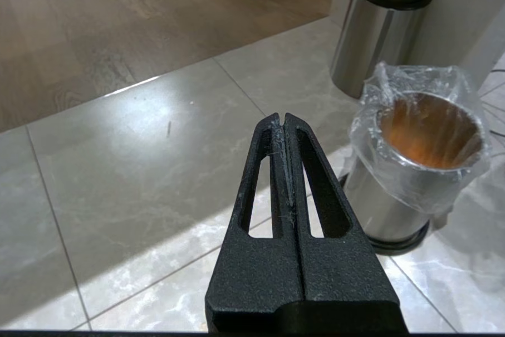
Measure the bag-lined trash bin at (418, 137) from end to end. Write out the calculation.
Physical span ≈ 40.5 cm
Opposite edges: (413, 247), (422, 66)
Span in the image = √((422 - 413)² + (247 - 66)²) = 181 px
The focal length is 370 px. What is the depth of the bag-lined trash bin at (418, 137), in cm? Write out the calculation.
Depth = focal length × physical span / span in the image = 370 × 40.5 / 181 = 82.8 cm
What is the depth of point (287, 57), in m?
1.287
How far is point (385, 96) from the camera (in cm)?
68.7
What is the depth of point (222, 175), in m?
0.953
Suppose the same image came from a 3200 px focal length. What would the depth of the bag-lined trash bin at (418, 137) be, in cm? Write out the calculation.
Depth = focal length × physical span / span in the image = 3200 × 40.5 / 181 = 716.0 cm
